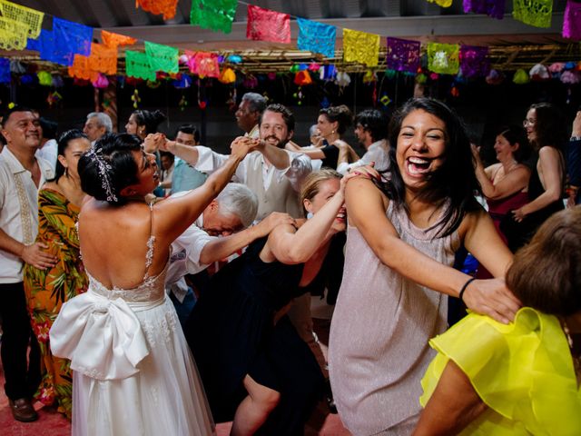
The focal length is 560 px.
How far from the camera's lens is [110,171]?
174 centimetres

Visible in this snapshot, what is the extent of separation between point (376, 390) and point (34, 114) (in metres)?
2.45

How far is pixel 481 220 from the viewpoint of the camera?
146 cm

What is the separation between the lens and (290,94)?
9.60 metres

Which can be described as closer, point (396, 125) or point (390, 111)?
point (396, 125)

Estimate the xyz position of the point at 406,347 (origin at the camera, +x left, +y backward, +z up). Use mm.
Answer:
(-292, -1405, -326)

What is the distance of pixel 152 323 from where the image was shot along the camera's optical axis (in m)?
1.83

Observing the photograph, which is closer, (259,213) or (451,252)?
(451,252)

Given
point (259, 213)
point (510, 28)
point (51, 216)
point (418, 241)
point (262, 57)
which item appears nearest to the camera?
point (418, 241)

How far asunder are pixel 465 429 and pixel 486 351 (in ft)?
0.64

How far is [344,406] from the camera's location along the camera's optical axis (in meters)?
1.48

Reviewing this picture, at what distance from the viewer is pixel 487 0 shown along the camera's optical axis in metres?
4.45

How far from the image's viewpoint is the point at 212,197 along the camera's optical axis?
1.86 metres

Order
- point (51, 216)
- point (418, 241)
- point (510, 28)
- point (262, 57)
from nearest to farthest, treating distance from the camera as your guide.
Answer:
point (418, 241)
point (51, 216)
point (510, 28)
point (262, 57)

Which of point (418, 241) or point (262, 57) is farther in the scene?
point (262, 57)

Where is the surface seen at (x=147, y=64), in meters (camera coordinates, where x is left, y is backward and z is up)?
(1.66, -6.45, 1.77)

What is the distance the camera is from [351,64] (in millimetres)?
8250

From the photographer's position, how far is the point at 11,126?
9.52 ft

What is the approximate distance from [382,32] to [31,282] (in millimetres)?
5818

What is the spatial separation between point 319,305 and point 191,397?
228cm

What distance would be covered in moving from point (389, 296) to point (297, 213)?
2.07m

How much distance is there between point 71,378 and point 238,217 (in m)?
1.29

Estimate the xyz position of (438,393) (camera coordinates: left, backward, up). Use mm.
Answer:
(-271, -1024, -323)
